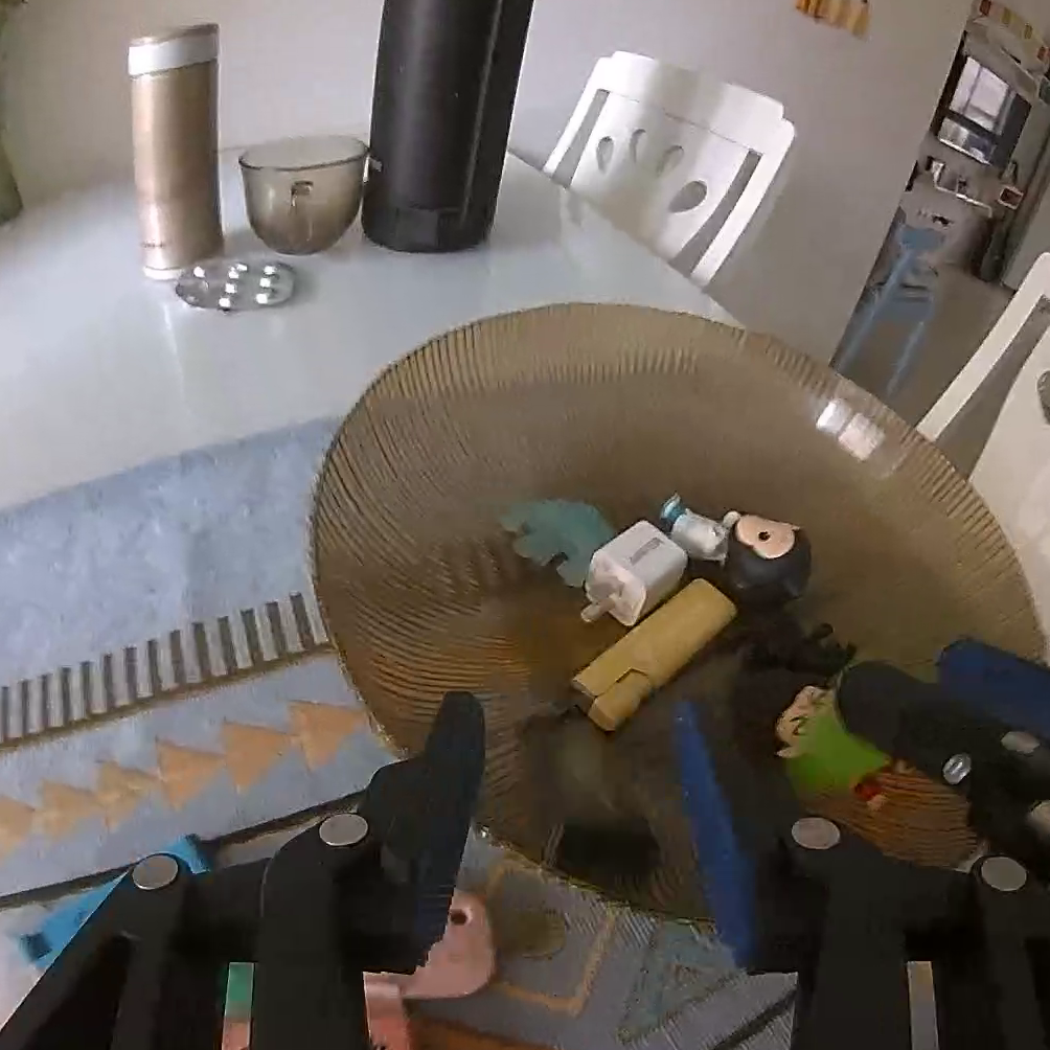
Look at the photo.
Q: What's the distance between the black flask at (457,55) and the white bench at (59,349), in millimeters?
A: 334 millimeters.
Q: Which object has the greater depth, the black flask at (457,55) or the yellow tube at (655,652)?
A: The black flask.
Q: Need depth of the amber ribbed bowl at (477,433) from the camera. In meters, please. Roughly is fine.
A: 0.26 meters.
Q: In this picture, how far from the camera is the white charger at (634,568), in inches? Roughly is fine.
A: 10 inches.
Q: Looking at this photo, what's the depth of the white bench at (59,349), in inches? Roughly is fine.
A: 12 inches.
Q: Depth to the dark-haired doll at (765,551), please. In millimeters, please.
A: 249 millimeters.
